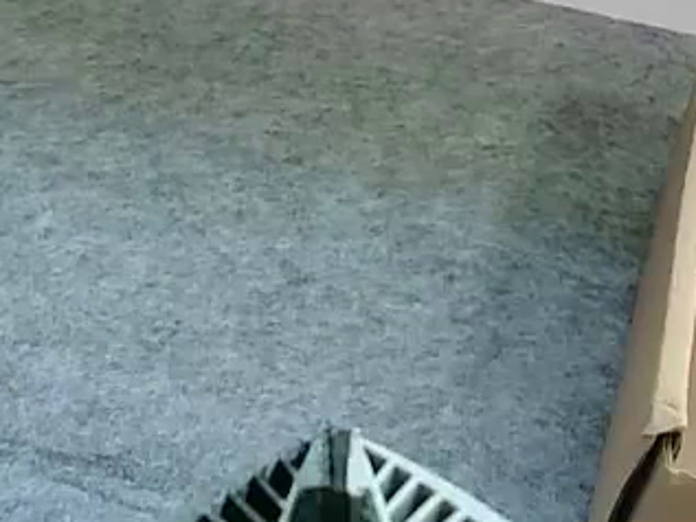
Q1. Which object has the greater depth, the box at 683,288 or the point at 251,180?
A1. point at 251,180

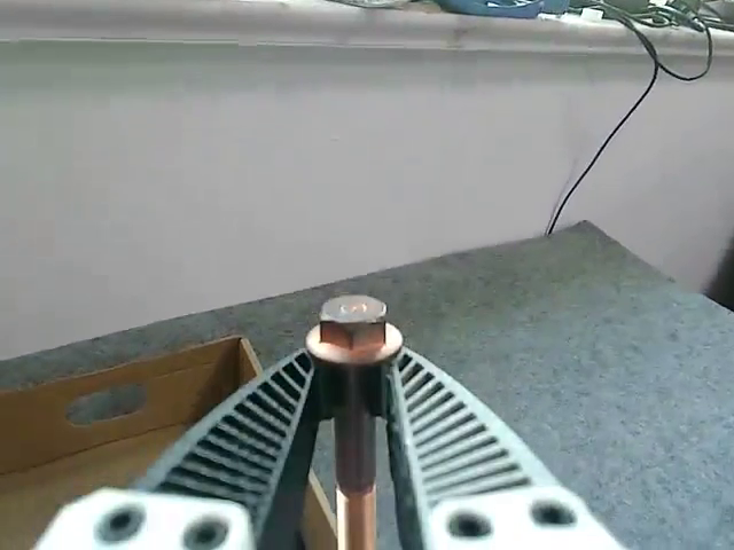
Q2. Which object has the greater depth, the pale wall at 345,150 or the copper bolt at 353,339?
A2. pale wall

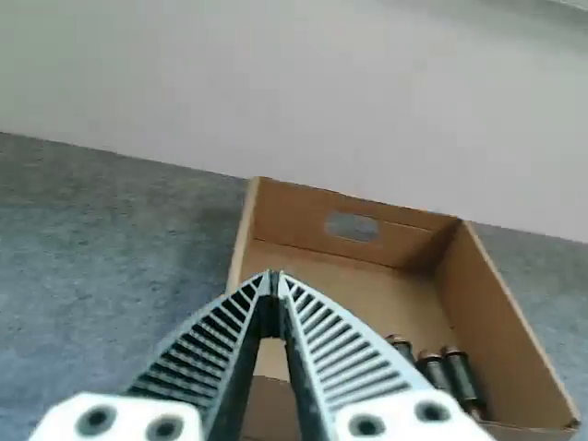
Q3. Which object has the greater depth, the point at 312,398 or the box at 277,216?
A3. box at 277,216

